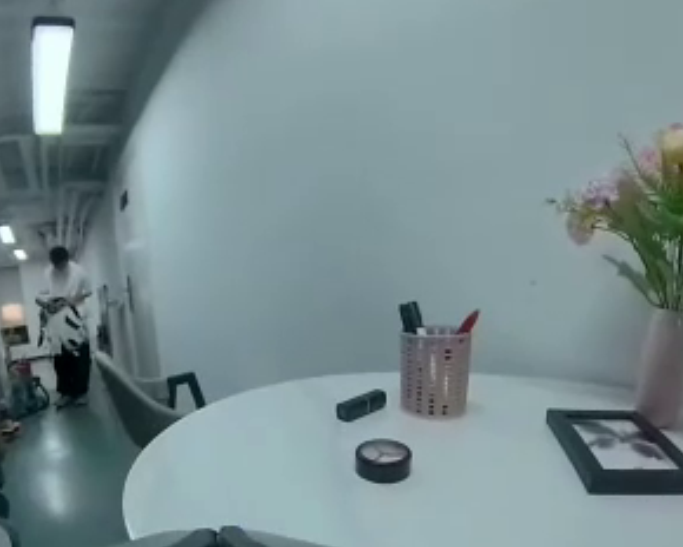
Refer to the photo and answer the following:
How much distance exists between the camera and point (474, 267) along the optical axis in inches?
27.06

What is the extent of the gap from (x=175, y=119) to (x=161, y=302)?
112.9 cm

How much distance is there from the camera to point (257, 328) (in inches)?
48.83

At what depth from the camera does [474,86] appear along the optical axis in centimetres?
65.9

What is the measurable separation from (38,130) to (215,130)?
1746mm

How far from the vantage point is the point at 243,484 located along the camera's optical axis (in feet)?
0.88

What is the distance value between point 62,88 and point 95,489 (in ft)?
7.79

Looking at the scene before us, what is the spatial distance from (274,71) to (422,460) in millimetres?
1133

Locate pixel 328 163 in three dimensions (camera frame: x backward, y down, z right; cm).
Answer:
(-94.5, -28.1, -2.6)

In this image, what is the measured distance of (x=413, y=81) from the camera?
29.45 inches

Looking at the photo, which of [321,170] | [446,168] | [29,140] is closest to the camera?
[446,168]

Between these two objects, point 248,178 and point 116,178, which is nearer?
point 248,178

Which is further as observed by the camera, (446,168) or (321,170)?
(321,170)

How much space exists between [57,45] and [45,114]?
2.371ft

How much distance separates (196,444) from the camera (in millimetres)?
341

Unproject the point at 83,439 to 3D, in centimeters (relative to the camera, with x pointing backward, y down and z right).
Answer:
(-189.4, 116.5, -179.2)

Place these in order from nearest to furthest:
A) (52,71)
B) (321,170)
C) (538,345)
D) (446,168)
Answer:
1. (538,345)
2. (446,168)
3. (321,170)
4. (52,71)

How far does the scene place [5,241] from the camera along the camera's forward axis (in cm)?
303.2

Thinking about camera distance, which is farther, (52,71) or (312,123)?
(52,71)

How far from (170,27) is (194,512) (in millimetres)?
2263

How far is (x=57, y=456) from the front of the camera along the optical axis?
160.3 centimetres

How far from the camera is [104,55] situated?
194.1 cm

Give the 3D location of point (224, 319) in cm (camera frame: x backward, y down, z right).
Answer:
(-142.9, 18.5, -47.8)
